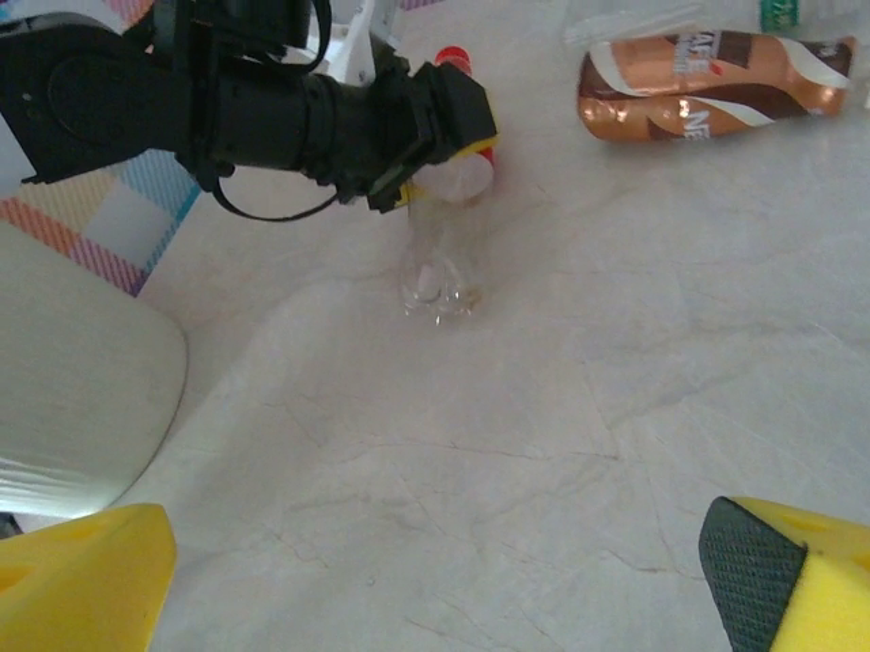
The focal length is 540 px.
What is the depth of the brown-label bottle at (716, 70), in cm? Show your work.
Physical size ≈ 5.4 cm
Endpoints: (715, 31), (718, 134)
Size in the image = √((718 - 715)² + (134 - 31)²) = 103 px
Distance from the camera = focal length · physical size / size in the image = 540 · 5.4 / 103 = 28.3 cm
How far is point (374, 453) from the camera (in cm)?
36.0
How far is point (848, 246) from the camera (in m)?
0.259
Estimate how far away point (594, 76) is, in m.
0.317
